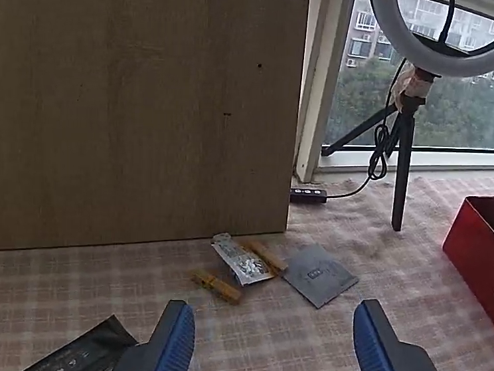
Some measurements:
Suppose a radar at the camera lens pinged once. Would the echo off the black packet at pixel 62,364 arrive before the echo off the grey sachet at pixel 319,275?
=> yes
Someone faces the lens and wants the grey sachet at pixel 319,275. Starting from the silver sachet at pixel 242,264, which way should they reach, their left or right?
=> left
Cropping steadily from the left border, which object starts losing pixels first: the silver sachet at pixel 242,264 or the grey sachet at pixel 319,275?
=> the silver sachet
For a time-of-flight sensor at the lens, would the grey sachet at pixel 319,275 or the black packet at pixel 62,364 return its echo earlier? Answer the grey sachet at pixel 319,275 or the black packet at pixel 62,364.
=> the black packet
